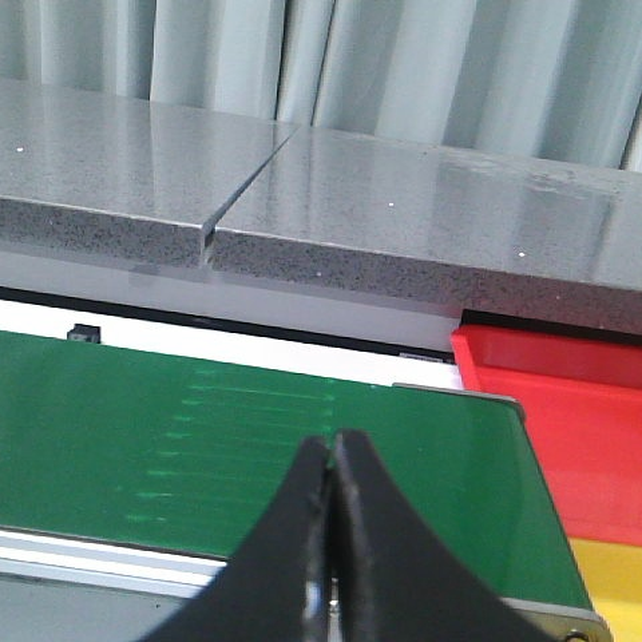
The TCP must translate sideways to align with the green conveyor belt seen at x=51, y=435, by 13.3 cm to the left.
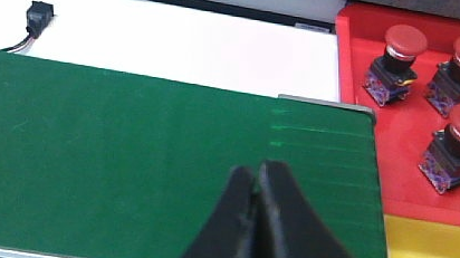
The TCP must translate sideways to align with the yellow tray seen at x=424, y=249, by 12.6 cm to the right.
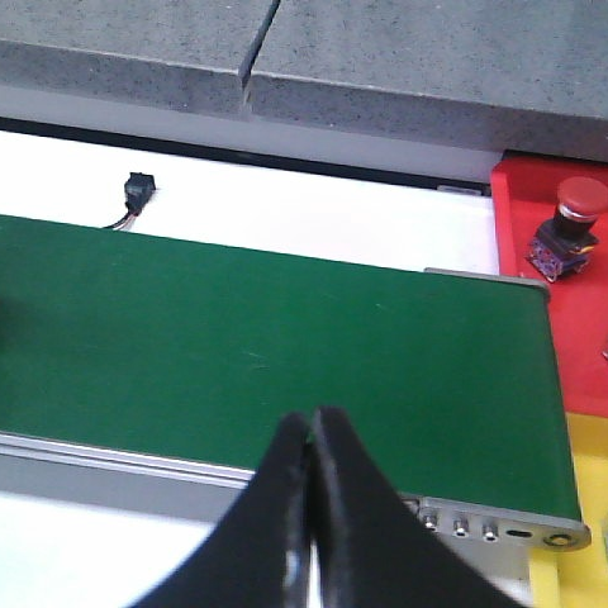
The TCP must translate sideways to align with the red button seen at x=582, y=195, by 18.7 cm to the right.
